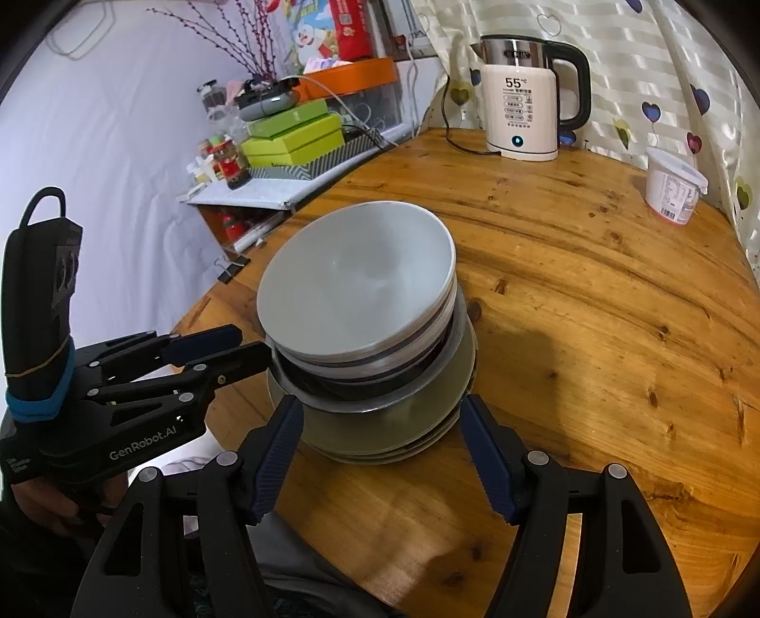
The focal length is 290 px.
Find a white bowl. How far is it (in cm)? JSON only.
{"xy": [365, 273], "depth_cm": 18.5}
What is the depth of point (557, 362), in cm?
19.2
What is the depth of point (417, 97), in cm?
63.6
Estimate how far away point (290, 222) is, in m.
0.42
